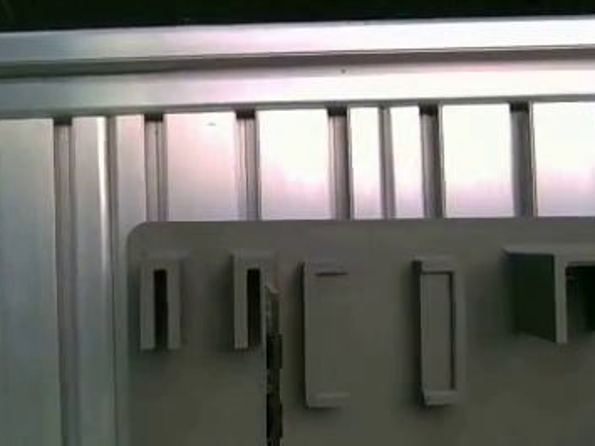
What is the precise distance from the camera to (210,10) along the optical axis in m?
1.065

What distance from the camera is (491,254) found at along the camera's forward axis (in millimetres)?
288

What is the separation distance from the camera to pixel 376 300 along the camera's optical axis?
28.2 cm

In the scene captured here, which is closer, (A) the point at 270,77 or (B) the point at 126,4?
(A) the point at 270,77

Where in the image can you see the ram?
(274, 373)

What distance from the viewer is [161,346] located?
257 mm

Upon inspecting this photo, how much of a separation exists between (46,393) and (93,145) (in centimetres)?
10.8

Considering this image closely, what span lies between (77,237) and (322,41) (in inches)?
5.29

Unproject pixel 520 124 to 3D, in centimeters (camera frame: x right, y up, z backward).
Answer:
(9.6, 4.3, -30.0)

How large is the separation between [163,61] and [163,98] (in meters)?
0.016

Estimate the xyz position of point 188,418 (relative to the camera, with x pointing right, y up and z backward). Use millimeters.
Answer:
(-45, -81, -273)

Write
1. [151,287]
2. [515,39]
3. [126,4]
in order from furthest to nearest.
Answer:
[126,4]
[515,39]
[151,287]

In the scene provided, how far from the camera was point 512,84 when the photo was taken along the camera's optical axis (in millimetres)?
298

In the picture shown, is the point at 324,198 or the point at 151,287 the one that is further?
the point at 324,198

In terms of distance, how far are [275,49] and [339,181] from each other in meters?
0.063

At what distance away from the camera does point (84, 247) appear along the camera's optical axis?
27.7 centimetres

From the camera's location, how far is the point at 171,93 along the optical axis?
11.11 inches

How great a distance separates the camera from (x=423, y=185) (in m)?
0.293
